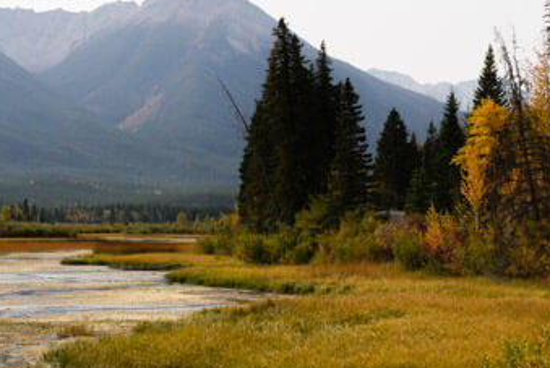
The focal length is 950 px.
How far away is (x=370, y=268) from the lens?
5881cm

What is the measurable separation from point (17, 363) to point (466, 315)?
51.0 feet

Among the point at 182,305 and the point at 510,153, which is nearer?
the point at 182,305

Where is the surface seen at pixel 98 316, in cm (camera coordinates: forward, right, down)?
(3713, -699, 530)

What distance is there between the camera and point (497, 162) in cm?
5490

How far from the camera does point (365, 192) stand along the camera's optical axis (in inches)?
2800

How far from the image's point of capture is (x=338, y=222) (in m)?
69.4

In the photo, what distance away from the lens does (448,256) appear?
5836 centimetres

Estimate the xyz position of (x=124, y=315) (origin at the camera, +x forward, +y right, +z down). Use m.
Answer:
(37.91, -6.07, 5.32)

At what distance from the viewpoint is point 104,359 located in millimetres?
25353

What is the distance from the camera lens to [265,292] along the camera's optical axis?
172 feet

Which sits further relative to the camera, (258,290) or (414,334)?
(258,290)

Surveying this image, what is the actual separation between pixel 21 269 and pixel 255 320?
141 feet

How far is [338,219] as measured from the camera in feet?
227

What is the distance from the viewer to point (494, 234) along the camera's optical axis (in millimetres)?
54463

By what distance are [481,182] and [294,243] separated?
49.9 ft

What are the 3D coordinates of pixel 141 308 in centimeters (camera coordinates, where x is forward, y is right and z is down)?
(4120, -580, 549)

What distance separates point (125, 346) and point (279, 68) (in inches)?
2023

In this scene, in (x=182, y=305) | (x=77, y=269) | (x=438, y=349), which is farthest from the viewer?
(x=77, y=269)

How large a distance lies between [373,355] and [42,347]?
33.8ft

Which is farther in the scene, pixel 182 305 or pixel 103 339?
pixel 182 305

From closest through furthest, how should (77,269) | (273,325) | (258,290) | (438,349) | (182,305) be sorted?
(438,349), (273,325), (182,305), (258,290), (77,269)

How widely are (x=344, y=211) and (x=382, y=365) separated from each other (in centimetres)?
4589
